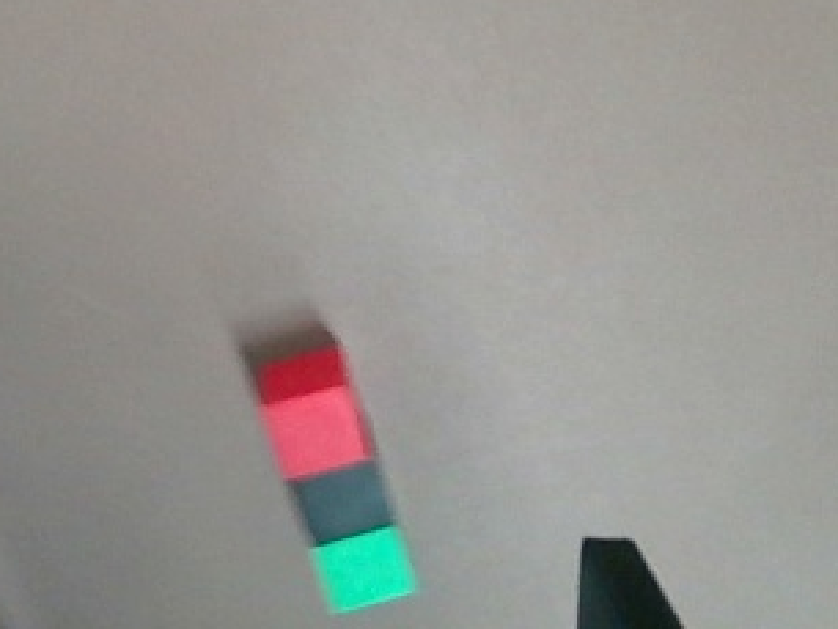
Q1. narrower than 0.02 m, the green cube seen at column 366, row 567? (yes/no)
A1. No.

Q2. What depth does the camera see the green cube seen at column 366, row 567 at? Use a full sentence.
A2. Along the camera's viewing axis, the green cube seen at column 366, row 567 is 45.9 cm out.

